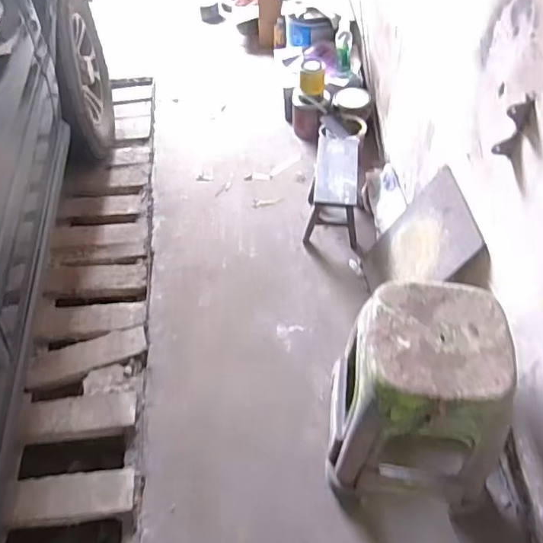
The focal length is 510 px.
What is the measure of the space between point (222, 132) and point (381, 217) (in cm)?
89.3

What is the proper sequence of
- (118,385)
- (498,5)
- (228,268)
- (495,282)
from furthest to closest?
(228,268) > (118,385) > (495,282) > (498,5)

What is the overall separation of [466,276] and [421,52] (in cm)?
79.9

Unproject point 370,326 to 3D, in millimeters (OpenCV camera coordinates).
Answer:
(213, 118, 1109)

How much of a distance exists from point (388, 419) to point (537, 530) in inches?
24.41

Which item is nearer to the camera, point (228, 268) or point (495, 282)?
point (495, 282)

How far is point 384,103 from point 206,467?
160.1cm

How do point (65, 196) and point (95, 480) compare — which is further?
point (65, 196)

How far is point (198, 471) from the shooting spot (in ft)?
4.71

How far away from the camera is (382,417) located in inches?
41.89

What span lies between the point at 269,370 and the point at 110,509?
0.58m

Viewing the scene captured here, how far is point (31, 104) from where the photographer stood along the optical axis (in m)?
1.49

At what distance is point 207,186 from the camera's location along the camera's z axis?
7.278ft

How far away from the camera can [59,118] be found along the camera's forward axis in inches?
66.84

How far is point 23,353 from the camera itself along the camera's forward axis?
1.22 meters

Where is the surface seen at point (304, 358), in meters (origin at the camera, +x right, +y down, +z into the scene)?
(0.105, 0.278, 1.649)

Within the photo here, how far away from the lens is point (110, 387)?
164.1 centimetres

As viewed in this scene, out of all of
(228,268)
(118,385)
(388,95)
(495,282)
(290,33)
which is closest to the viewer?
(495,282)

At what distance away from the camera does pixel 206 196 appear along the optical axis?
217.6cm

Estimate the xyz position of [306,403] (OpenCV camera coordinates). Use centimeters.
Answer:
(10.4, 39.1, 152.9)

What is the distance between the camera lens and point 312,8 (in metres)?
2.42

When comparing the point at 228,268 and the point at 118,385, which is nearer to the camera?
the point at 118,385

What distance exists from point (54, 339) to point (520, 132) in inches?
61.29
